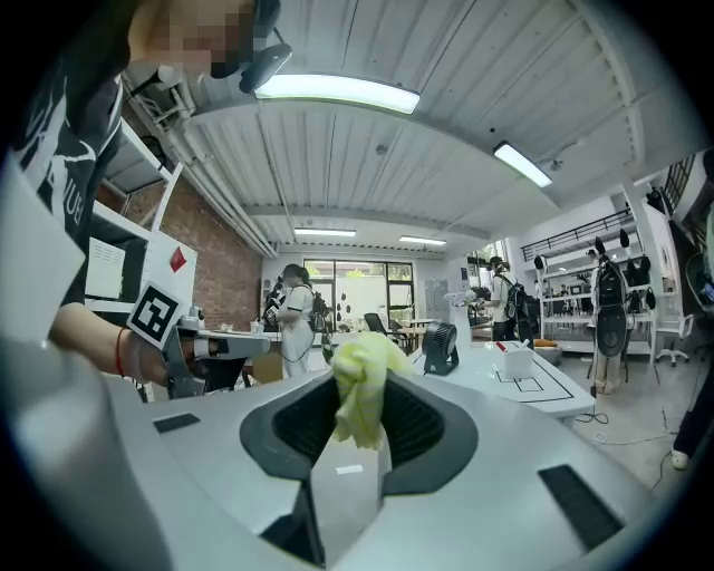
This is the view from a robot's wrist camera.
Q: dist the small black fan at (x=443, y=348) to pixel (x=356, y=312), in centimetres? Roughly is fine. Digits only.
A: 429
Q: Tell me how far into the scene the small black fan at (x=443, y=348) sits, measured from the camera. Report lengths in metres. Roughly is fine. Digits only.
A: 0.52
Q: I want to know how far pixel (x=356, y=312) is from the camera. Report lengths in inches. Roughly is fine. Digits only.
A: 188
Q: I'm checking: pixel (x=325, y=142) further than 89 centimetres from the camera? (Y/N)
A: Y
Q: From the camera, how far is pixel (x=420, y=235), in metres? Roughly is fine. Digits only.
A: 4.09
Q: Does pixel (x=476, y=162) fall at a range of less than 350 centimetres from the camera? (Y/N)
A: Y
